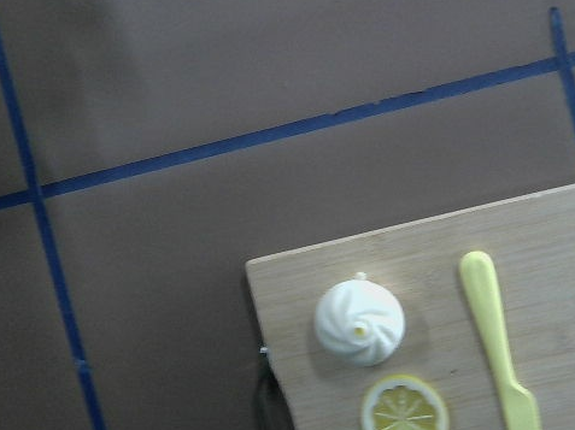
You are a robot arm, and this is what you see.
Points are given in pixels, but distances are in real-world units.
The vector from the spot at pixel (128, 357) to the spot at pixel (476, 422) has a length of 10.2 in.
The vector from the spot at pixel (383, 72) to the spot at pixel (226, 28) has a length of 4.7 in.
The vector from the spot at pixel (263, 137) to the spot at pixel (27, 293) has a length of 8.5 in.
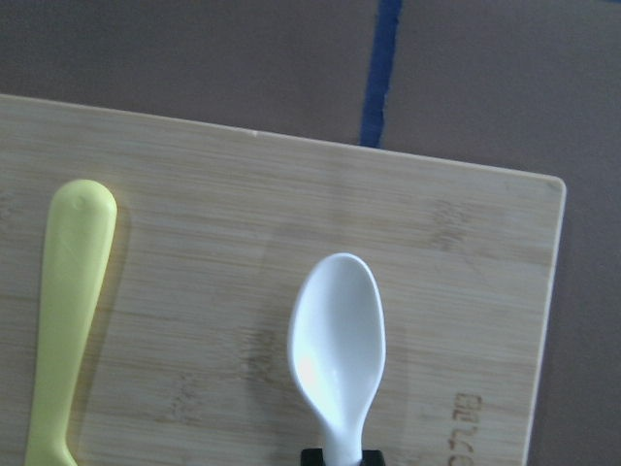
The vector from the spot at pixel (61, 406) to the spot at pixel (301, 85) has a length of 5.9 in.
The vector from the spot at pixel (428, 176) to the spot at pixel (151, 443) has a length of 5.6 in.
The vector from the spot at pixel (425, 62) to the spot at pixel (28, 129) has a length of 6.1 in.
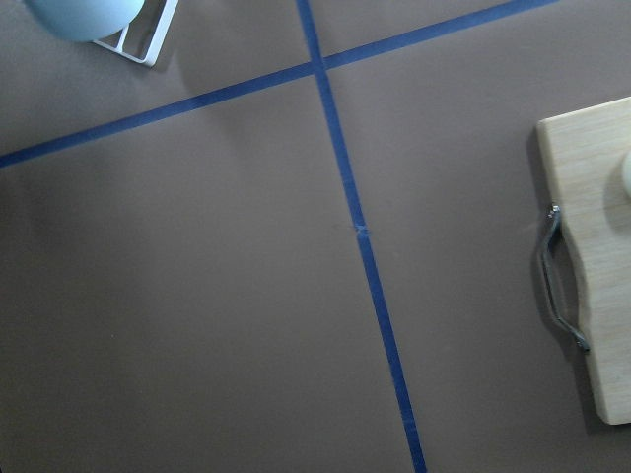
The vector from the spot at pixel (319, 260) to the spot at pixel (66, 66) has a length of 10.4 in.
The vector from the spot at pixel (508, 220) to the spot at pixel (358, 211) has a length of 4.5 in.
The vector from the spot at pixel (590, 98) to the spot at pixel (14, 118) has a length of 18.2 in.
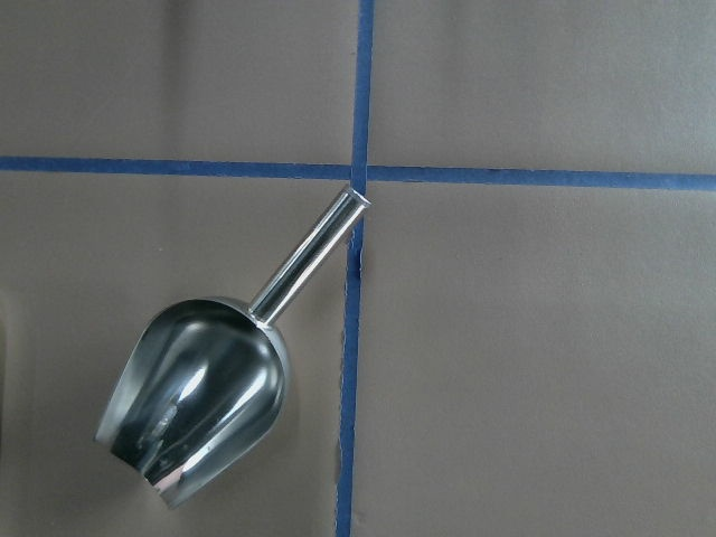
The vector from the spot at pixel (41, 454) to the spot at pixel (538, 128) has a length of 15.9 in.
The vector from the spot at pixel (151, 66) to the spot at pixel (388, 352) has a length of 10.1 in.
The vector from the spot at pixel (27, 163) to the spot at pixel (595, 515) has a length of 17.8 in.
